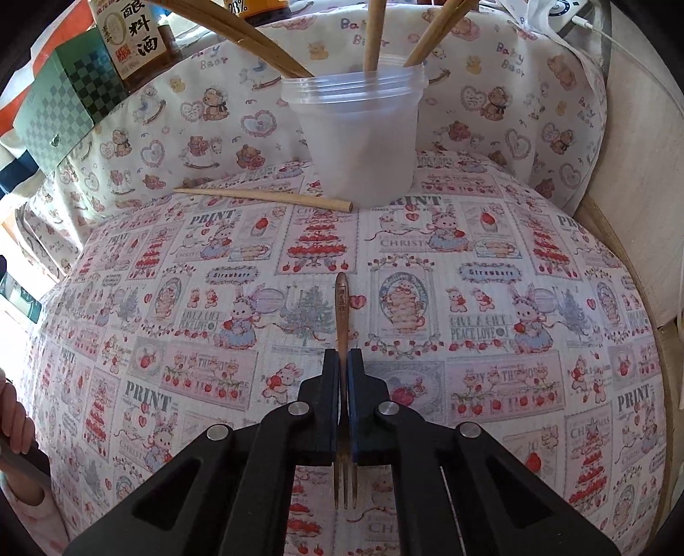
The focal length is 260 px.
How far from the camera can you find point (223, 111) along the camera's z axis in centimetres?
18.7

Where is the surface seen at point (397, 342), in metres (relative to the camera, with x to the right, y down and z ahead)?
(0.029, 0.028, 0.133)

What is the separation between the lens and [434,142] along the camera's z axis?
221 millimetres

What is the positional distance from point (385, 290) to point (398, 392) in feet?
0.20

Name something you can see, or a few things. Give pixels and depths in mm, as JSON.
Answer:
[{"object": "small bronze fork", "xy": [342, 308], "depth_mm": 147}, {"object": "loose chopstick", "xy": [266, 195], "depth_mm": 213}, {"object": "cup", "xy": [364, 141], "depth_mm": 144}]

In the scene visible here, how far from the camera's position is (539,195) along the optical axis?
191 mm

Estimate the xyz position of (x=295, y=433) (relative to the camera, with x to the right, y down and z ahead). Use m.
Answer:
(-0.014, 0.042, 0.067)

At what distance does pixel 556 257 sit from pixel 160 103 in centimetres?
37.5

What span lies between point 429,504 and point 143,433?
17.8 centimetres

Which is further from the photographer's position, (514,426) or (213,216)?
(213,216)

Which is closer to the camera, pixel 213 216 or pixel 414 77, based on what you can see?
pixel 414 77

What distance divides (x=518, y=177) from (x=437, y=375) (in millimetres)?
225

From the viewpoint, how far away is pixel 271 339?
145 mm

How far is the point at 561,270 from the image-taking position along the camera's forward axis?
0.462 ft

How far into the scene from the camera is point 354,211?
191mm

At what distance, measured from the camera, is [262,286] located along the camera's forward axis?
0.17 metres

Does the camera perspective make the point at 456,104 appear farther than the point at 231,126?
No

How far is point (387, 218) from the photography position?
182mm
